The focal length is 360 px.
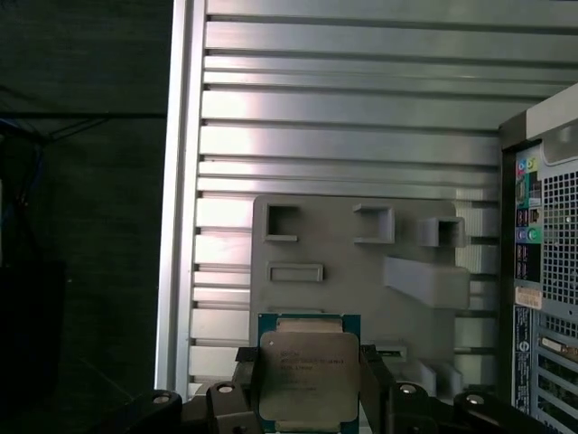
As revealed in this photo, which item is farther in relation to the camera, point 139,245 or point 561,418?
point 139,245

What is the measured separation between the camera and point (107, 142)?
1256 mm

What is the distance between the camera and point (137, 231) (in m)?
1.24

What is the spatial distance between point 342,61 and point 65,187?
1.20 m

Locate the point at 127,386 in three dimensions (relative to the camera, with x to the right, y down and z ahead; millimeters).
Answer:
(-541, 562, 1205)

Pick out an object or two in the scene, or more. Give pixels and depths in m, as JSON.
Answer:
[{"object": "cpu", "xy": [307, 374], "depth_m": 0.152}, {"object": "fixture", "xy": [361, 262], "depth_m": 0.381}]

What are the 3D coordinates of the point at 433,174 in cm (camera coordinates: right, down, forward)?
(16.1, -5.0, 39.2)

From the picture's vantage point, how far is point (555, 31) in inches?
15.72

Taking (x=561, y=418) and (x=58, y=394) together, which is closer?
(x=561, y=418)

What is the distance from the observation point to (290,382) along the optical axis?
0.497 ft

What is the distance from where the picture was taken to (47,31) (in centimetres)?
127.5

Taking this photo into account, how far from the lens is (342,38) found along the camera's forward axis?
0.40 metres

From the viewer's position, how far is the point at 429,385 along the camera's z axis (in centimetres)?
34.7

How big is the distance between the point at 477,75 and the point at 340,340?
1.230 feet

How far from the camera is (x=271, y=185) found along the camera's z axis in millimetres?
392

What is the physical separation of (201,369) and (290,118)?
0.944ft

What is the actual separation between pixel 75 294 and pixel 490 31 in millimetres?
1348

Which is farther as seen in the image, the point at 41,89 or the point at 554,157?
the point at 41,89
